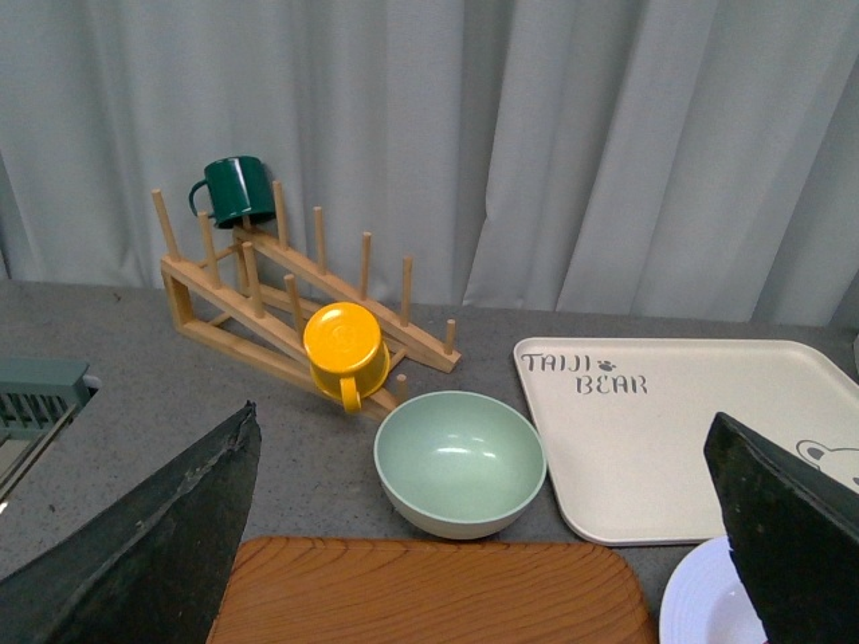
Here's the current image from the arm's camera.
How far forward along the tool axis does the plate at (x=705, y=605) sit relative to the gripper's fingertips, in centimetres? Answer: 14
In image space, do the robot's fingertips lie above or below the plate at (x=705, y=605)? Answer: above
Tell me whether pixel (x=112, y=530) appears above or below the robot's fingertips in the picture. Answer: below
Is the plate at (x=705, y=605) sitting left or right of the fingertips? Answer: right
